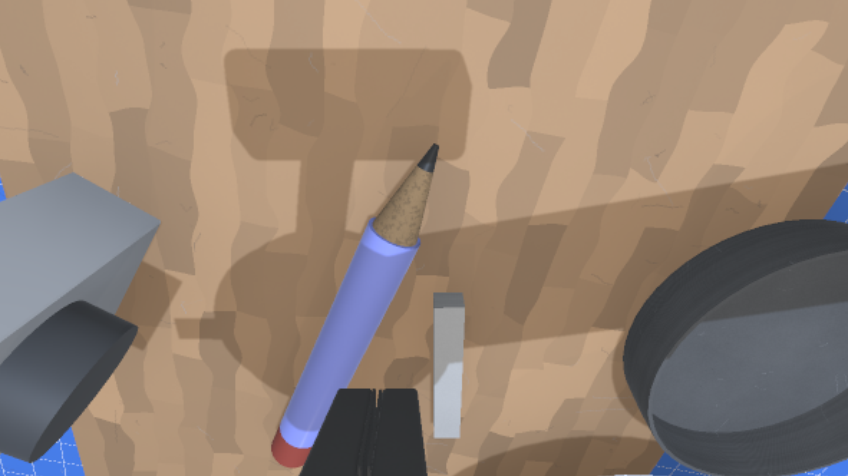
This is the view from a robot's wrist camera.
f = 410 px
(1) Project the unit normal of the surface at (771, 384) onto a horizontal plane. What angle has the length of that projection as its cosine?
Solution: about 90 deg
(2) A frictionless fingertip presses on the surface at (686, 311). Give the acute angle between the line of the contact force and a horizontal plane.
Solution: about 2 deg
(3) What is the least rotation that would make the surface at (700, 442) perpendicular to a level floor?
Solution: about 4 deg
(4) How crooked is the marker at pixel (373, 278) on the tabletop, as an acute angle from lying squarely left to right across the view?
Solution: about 65 deg
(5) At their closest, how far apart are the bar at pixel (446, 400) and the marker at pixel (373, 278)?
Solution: about 14 millimetres
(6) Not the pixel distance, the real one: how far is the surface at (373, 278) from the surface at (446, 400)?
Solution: about 64 millimetres
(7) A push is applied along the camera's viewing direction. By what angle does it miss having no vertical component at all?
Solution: about 64 deg
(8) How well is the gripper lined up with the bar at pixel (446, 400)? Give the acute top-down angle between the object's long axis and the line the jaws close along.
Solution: about 89 deg
